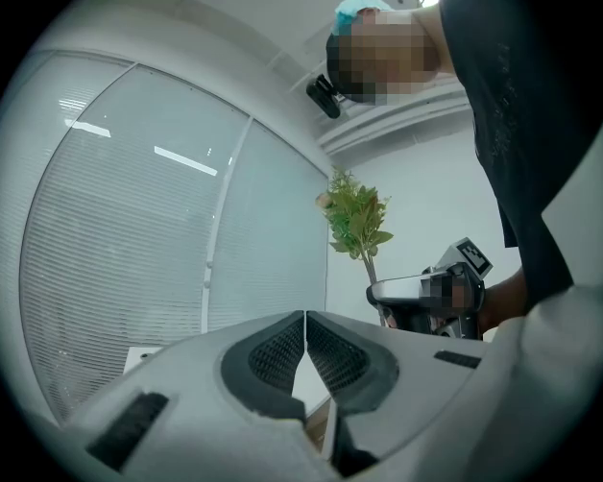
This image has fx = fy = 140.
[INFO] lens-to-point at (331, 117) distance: 1330mm
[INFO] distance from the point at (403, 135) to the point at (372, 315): 1884mm
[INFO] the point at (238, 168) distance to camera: 861mm
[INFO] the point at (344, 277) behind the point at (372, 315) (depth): 233mm
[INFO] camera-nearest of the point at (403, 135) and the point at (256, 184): the point at (256, 184)
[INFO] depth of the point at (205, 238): 700mm
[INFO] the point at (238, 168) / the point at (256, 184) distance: 165mm
